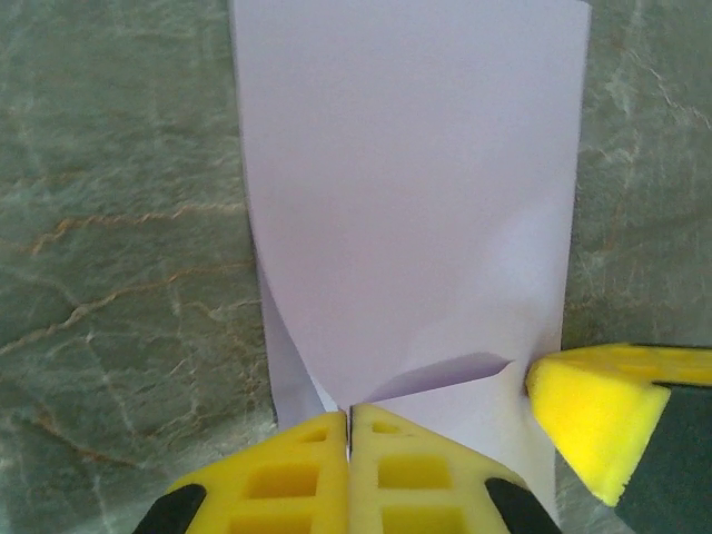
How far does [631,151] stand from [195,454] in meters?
0.157

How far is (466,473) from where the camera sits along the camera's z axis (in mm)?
63

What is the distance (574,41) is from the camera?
0.406ft

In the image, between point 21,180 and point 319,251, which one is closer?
point 21,180

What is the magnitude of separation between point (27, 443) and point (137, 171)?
0.180 feet

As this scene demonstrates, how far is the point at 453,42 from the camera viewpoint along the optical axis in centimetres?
10.7

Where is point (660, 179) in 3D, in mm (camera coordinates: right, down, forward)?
(109, -31, 153)

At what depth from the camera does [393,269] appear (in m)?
0.110

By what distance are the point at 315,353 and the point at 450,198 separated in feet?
0.172

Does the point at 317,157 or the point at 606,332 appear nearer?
the point at 317,157

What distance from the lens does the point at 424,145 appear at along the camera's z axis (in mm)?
108

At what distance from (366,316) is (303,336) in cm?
1.7

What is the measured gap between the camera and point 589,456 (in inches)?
4.52

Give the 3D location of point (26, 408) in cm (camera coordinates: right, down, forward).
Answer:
(-6.0, 2.6, 8.0)

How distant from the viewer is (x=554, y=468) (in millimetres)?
154

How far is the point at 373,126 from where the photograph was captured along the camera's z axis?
0.101 meters

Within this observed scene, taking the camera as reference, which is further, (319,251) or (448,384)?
(448,384)

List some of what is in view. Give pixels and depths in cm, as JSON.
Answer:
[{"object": "grey marbled table", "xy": [111, 223], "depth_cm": 8.1}]
